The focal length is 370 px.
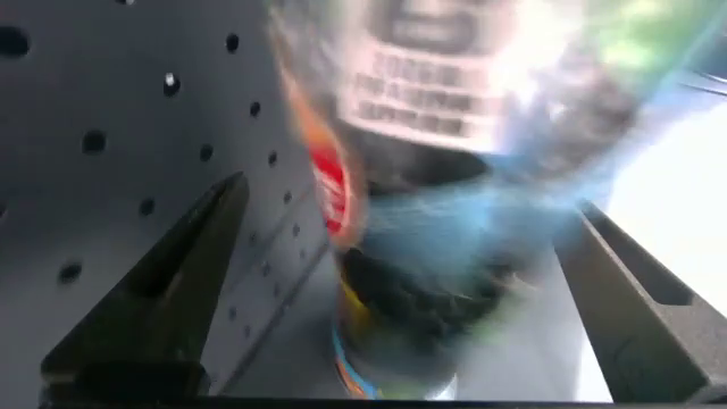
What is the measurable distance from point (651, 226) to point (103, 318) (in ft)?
0.91

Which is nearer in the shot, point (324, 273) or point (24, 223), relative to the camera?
point (24, 223)

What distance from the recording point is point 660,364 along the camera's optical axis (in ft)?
0.25

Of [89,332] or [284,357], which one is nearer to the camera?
[89,332]

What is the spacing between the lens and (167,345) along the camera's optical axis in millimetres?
78

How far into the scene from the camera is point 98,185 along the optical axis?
0.10m

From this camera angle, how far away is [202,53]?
4.31 inches

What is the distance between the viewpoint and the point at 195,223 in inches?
3.90

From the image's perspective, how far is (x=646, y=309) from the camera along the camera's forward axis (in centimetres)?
7.9

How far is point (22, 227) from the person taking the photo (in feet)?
0.27

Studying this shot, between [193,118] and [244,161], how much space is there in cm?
3.1

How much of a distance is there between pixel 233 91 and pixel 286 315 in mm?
129

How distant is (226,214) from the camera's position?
0.11m

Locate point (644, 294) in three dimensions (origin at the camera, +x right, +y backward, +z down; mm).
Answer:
(61, -81, 19)

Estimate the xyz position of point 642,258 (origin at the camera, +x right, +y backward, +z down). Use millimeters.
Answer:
(67, -90, 12)

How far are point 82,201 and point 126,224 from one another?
0.02 metres

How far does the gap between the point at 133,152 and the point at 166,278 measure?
39 millimetres

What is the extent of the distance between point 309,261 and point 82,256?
132mm

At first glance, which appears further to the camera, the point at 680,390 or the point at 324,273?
the point at 324,273

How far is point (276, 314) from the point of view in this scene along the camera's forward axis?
20.9cm

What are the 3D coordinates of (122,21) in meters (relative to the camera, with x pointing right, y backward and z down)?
(-0.057, -0.086, -0.044)
